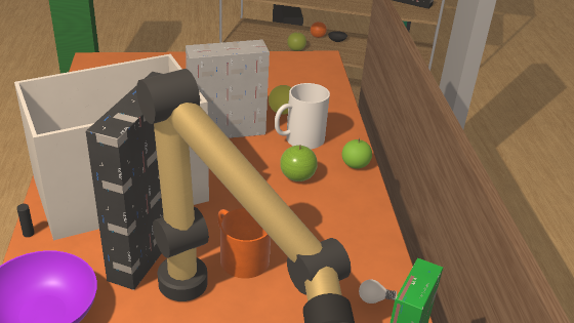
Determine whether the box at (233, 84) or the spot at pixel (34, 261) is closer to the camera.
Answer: Closer: the spot at pixel (34, 261)
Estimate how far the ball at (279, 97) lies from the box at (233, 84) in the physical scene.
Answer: Just about 0.16 meters.
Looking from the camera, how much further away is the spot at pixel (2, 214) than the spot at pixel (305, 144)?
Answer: The spot at pixel (2, 214) is farther by 0.87 meters.
